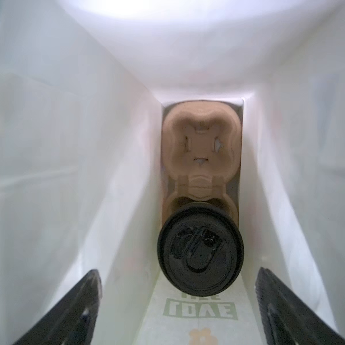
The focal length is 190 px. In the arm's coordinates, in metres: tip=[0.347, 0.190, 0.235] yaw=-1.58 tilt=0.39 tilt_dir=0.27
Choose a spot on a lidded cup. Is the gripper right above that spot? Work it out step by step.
Lidded cup: pixel (200, 248)
Spot straight below the gripper: (186, 217)
Offset right in the picture ≈ 0.013 m
Offset up in the picture ≈ -0.027 m
Picture right, in the arm's axes = (cos(yaw), sin(yaw)) = (cos(-1.58), sin(-1.58)) = (-0.009, -1.000)
Picture up, in the arm's axes = (-sin(yaw), cos(yaw)) = (1.000, -0.009)
Move = offset right × picture right + offset up × picture up = 0.013 × (-0.009, -1.000) + (-0.027) × (1.000, -0.009) = (-0.027, -0.013) m
Target = tip + move = (0.347, 0.190) + (-0.027, -0.013) = (0.320, 0.177) m
Distance to move = √((-0.027)² + (-0.013)²) = 0.030 m
Lined up (within 0.02 m)? 0.030 ≥ 0.02, so no
